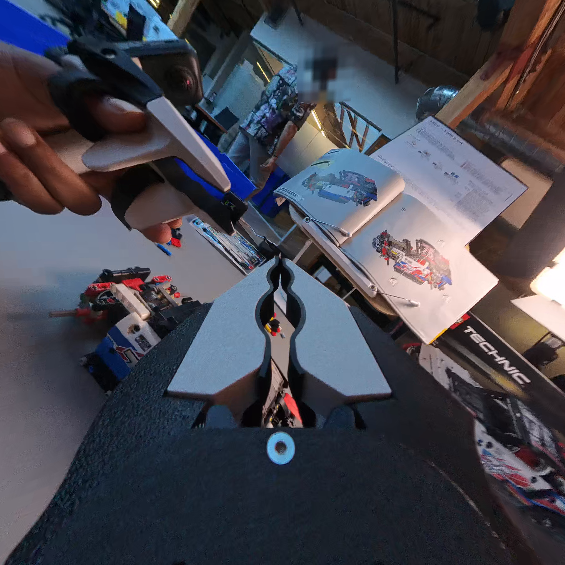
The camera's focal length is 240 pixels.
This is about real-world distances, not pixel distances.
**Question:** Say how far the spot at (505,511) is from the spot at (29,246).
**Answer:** Just about 74.0 cm.

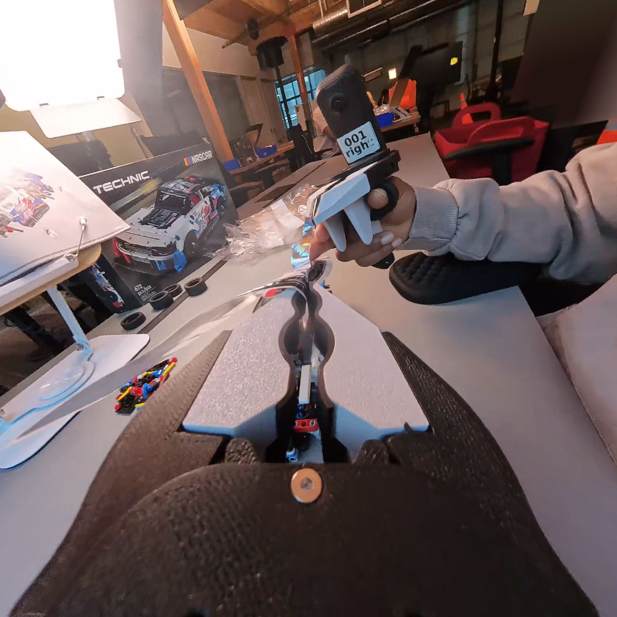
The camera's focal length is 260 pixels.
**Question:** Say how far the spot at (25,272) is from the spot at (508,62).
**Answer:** Just about 560.2 cm.

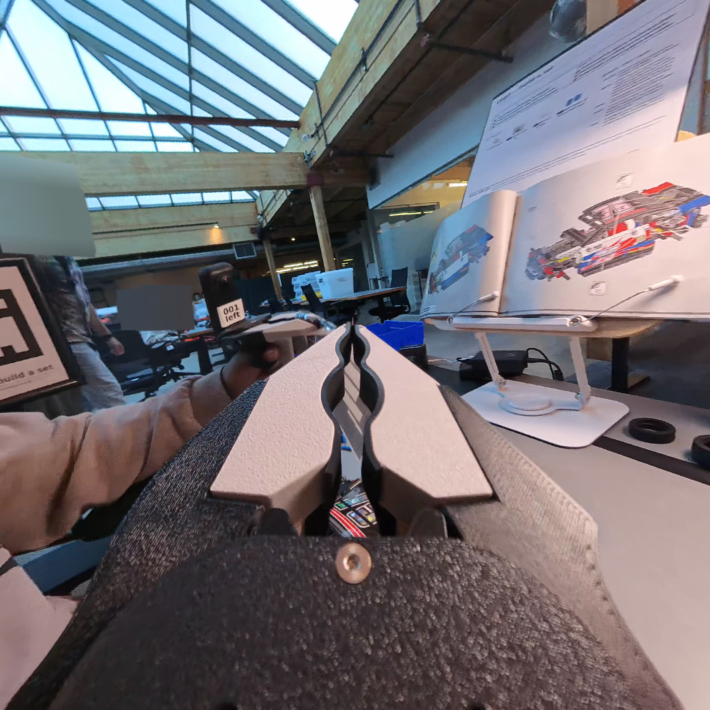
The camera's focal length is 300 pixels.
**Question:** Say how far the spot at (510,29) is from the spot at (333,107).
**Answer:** Just about 242.1 cm.

